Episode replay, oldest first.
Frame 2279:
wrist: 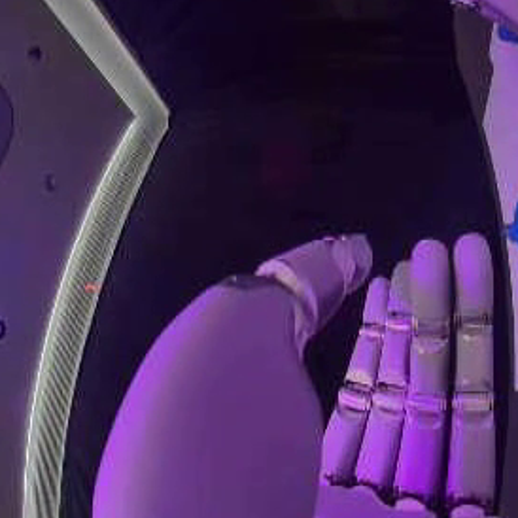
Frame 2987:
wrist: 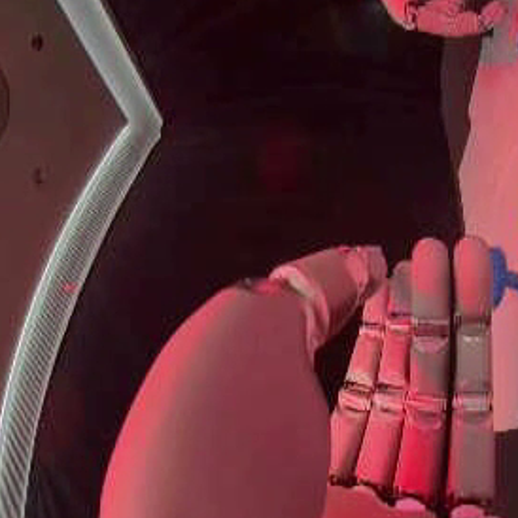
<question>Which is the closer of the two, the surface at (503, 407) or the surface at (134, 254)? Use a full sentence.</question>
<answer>In the depth comparison of the surface at (503, 407) and the surface at (134, 254), the closer one is the surface at (503, 407).</answer>
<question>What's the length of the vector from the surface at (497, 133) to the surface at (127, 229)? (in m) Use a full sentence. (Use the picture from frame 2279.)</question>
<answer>The vector from the surface at (497, 133) to the surface at (127, 229) has a length of 1.77 meters.</answer>
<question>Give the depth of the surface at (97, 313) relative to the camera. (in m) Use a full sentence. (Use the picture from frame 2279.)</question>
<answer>Along the camera's viewing axis, the surface at (97, 313) is 1.48 meters out.</answer>
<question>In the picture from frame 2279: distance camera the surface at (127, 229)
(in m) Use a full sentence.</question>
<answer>The estimated depth of the surface at (127, 229) from the camera is 1.59 meters.</answer>
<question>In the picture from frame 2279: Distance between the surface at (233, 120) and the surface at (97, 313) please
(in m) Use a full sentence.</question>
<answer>The surface at (233, 120) and the surface at (97, 313) are 1.22 meters apart.</answer>
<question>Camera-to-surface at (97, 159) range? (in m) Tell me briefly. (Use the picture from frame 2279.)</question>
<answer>The surface at (97, 159) is at a depth of 1.54 meters.</answer>
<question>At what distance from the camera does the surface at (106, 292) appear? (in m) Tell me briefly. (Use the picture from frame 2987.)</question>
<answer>The surface at (106, 292) sits 1.30 meters from the camera.</answer>
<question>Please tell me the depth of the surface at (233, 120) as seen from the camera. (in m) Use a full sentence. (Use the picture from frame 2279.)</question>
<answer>Looking through the camera, the surface at (233, 120) is about 1.31 meters away.</answer>
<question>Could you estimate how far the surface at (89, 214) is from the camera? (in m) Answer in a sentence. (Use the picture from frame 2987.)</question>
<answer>The camera's distance to the surface at (89, 214) comes out to 1.53 meters.</answer>
